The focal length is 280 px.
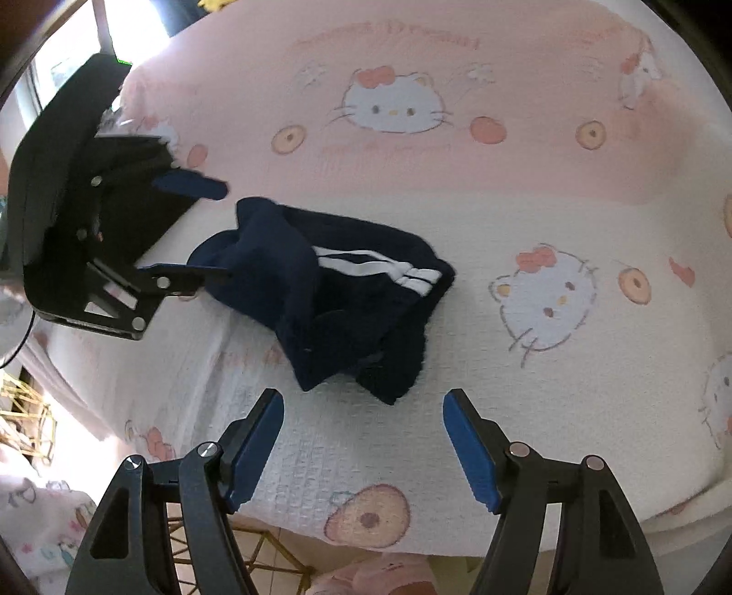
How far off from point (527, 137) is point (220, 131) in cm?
59.2

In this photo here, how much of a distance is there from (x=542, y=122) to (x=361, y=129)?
32.9 cm

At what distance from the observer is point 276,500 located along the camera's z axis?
0.212 m

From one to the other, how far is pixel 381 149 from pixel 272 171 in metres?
0.195

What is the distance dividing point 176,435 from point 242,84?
0.593 metres

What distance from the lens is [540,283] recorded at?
11.74 inches

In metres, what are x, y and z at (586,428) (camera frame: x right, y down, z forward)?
(0.225, 0.116, 0.204)

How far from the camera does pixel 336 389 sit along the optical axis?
263 mm

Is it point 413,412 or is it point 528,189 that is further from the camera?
point 528,189

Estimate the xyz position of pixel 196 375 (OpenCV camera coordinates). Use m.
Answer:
(-0.197, 0.071, 0.285)

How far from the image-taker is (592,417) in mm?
208

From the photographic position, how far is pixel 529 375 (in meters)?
0.246

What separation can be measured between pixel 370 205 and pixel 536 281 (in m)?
0.249

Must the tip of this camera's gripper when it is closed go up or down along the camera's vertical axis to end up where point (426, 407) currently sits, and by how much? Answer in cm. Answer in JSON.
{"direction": "down", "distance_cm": 4.9}

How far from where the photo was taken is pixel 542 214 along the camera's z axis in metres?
0.351

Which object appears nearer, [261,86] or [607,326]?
[607,326]

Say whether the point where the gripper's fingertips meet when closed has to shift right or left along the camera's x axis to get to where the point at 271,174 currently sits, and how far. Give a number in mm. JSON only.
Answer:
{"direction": "left", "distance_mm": 166}

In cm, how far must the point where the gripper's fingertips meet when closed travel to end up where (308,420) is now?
14.4

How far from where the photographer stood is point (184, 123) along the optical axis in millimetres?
430

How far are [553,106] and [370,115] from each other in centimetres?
33.6

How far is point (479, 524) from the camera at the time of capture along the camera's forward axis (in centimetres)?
18.0

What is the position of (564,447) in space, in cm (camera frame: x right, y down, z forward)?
(19.3, 12.9, 20.1)

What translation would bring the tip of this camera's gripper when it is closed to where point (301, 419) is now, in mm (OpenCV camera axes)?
(-61, 62, 119)

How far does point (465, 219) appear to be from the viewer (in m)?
0.361

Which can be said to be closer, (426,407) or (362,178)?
(426,407)
